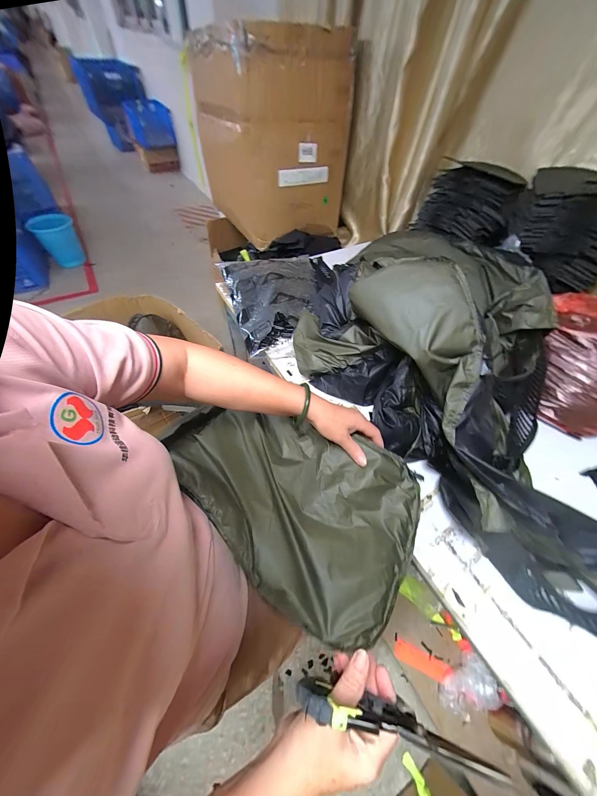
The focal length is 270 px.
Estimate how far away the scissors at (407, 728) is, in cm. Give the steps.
Edge pixels: (299, 705), (509, 775)
Actual size parallel to the image plane ≈ 20.9 cm
Apparent size = √((509 - 299)² + (775 - 705)²) = 221 px
Distance = focal length × actual size / apparent size = 270 × 20.9 / 221 = 25.5 cm
